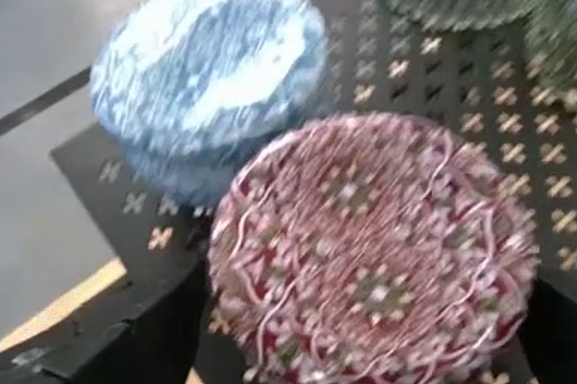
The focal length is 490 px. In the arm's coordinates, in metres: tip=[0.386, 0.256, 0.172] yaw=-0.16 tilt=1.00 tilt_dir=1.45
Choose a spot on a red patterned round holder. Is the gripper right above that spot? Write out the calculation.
Red patterned round holder: pixel (374, 257)
Spot straight below the gripper: (360, 293)
Error right in the image: about 0.002 m
Error up in the image: about -0.005 m (measured in the arm's xy plane; from this camera angle, the point appears above the landing spot)
Image right, in the arm's axes = (cos(yaw), sin(yaw)) = (cos(-0.16), sin(-0.16)) = (0.987, -0.159)
Image up, in the arm's axes = (-sin(yaw), cos(yaw)) = (0.159, 0.987)
Move = error right * image right + error up * image up = 0.002 * (0.987, -0.159) + (-0.005) * (0.159, 0.987) = (0.001, -0.005) m
Target = tip + move = (0.386, 0.256) + (0.001, -0.005) = (0.387, 0.251) m
Length of the move = sqrt(0.001^2 + (-0.005)^2) = 0.005 m
Lined up (within 0.02 m)? 0.005 < 0.02, so yes
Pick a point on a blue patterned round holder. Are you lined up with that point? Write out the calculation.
Blue patterned round holder: pixel (208, 69)
Spot straight below the gripper: (360, 293)
Error right in the image: about -0.033 m
Error up in the image: about 0.040 m
Image right, in the arm's axes = (cos(yaw), sin(yaw)) = (cos(-0.16), sin(-0.16)) = (0.987, -0.159)
Image up, in the arm's axes = (-sin(yaw), cos(yaw)) = (0.159, 0.987)
Move = error right * image right + error up * image up = -0.033 * (0.987, -0.159) + 0.040 * (0.159, 0.987) = (-0.026, 0.045) m
Target = tip + move = (0.386, 0.256) + (-0.026, 0.045) = (0.360, 0.301) m
Length of the move = sqrt((-0.026)^2 + 0.045^2) = 0.052 m
Lined up (within 0.02 m)? 0.052 >= 0.02, so no
